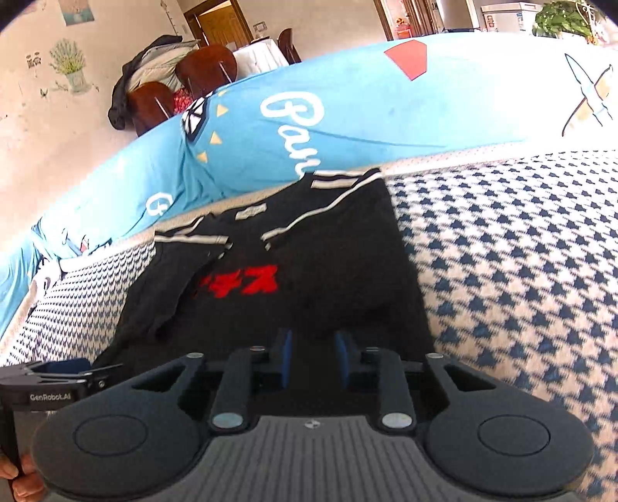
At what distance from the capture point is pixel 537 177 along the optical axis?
245 millimetres

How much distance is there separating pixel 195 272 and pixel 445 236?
269 millimetres

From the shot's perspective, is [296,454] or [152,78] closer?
[296,454]

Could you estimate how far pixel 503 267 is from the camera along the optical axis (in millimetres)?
198

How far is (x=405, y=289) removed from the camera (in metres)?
0.205

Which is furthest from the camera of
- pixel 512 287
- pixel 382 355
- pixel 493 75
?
pixel 493 75

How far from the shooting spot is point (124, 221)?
0.501 m

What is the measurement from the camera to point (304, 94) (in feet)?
1.098

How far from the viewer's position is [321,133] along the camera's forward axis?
357 millimetres

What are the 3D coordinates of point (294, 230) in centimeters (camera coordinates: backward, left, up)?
(-29.9, 1.8, 4.0)

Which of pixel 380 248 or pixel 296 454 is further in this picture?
pixel 380 248

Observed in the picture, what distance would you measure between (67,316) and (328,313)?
0.544 m

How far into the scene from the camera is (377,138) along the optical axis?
1.128 feet

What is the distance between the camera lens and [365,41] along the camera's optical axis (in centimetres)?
285.8

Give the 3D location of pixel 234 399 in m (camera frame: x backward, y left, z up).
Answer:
(-0.065, 0.019, -0.033)

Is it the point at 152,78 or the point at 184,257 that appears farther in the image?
the point at 152,78

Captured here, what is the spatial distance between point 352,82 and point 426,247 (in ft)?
0.791

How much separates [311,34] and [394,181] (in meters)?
3.883

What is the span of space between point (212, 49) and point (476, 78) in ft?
4.879

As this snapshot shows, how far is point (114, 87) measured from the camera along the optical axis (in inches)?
45.77

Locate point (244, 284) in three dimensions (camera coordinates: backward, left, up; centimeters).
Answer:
(-28.2, 6.7, -1.6)

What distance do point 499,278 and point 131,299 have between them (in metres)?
0.416

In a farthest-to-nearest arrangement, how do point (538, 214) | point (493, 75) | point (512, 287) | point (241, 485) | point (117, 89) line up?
point (117, 89)
point (493, 75)
point (538, 214)
point (512, 287)
point (241, 485)
